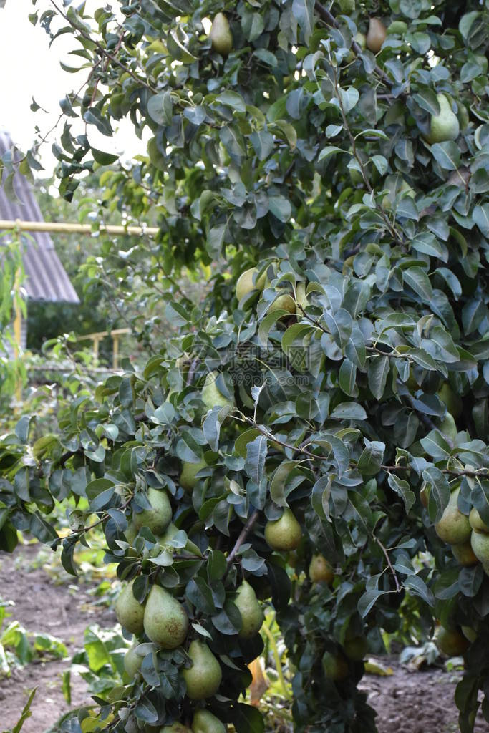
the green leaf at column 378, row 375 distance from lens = 1.70 metres
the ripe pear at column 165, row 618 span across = 0.06 metres
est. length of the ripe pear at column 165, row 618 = 0.10 metres
